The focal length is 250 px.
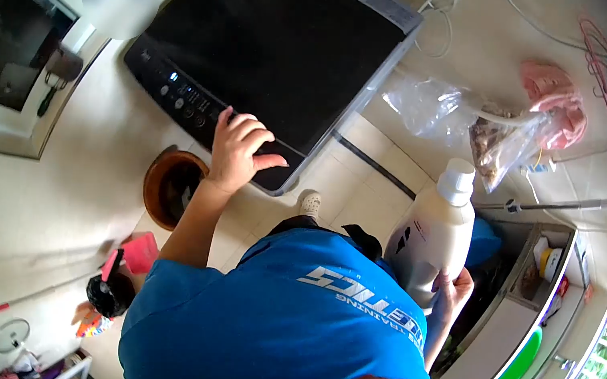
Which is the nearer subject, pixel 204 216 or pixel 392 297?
pixel 392 297

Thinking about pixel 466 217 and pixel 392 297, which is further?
pixel 466 217

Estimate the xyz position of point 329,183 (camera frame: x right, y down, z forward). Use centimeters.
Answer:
(14.0, -3.4, 133.4)

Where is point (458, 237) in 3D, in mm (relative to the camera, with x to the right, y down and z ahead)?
(233, 71, 313)

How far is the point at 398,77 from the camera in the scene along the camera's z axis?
2.368 ft

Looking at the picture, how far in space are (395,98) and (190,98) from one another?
0.605m

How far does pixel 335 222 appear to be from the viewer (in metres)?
1.334

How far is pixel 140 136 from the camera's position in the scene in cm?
89.9

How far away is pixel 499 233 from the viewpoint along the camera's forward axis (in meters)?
1.110

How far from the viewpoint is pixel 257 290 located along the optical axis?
21.6 centimetres

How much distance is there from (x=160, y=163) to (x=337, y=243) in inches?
45.84

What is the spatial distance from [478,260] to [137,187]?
1975 millimetres

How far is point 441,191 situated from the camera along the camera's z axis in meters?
0.333

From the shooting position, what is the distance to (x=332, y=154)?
1336 mm

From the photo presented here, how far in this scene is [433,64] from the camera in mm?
639

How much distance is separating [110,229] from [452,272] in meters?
1.493

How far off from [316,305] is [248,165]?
0.223m

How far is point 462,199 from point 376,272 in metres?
0.171

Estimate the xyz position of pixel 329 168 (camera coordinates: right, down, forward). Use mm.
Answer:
(142, -113, 1329)

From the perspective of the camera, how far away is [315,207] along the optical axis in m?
1.317
